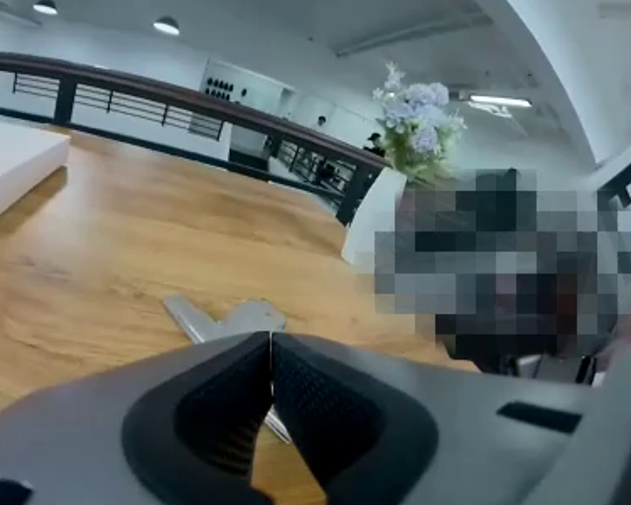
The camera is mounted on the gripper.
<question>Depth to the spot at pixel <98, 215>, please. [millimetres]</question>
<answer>292 millimetres</answer>
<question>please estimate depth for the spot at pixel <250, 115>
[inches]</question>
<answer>32.2 inches</answer>
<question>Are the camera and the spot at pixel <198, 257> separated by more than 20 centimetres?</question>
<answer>yes</answer>
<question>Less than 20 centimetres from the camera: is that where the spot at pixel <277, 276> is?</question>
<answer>no</answer>
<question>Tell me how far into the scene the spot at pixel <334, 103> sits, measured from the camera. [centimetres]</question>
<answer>616.2 centimetres</answer>
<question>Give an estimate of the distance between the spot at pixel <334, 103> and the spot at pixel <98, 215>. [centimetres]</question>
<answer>711.6 centimetres</answer>
